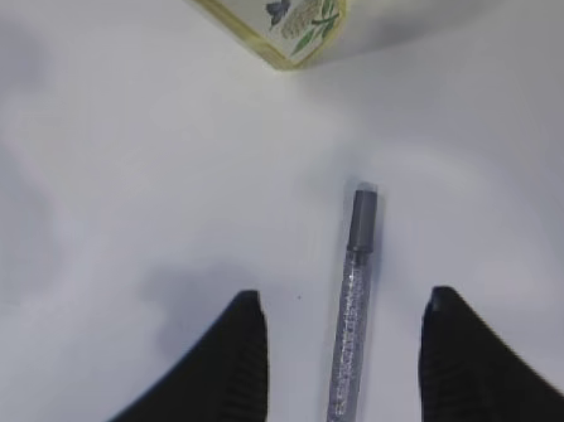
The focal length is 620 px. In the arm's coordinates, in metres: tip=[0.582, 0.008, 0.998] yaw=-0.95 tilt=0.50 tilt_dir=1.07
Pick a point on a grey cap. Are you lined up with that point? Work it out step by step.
Grey cap: at (364, 216)
Where the gripper would land: (424, 231)
Error right in the image ≈ -0.032 m
Error up in the image ≈ 0.009 m
Image right, in the arm's axes = (cos(yaw), sin(yaw)) = (cos(-0.95), sin(-0.95)) = (0.582, -0.813)
Image up, in the arm's axes = (-sin(yaw), cos(yaw)) = (0.813, 0.582)
Move = error right × image right + error up × image up = -0.032 × (0.582, -0.813) + 0.009 × (0.813, 0.582) = (-0.011, 0.031) m
New position = tip + move = (0.582, 0.008) + (-0.011, 0.031) = (0.571, 0.039) m
Distance to move = √((-0.011)² + 0.031²) = 0.033 m
Lined up (within 0.02 m)? 0.033 ≥ 0.02, so no
